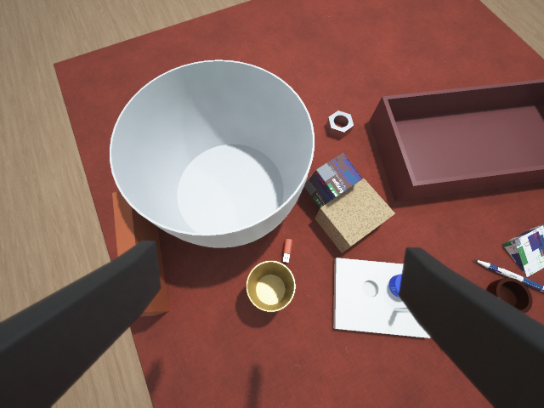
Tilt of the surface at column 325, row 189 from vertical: 1°
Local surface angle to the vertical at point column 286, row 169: 20°
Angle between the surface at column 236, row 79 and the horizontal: 88°
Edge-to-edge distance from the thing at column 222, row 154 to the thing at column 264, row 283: 1.1 inches
